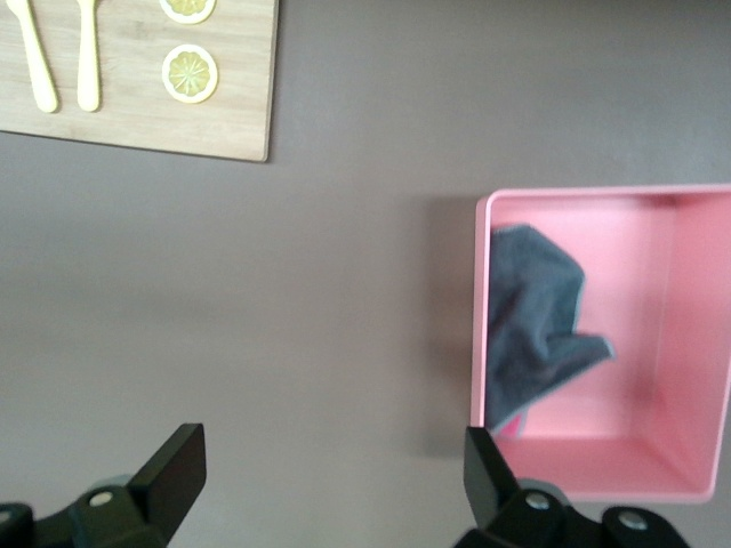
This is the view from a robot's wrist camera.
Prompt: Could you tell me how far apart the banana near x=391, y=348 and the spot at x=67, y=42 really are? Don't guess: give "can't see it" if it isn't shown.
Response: can't see it

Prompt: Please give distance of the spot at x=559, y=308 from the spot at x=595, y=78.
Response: The straight-line distance between the spot at x=559, y=308 and the spot at x=595, y=78 is 25.3 centimetres.

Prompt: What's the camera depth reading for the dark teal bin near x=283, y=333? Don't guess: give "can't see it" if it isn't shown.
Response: can't see it

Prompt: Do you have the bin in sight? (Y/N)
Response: Y

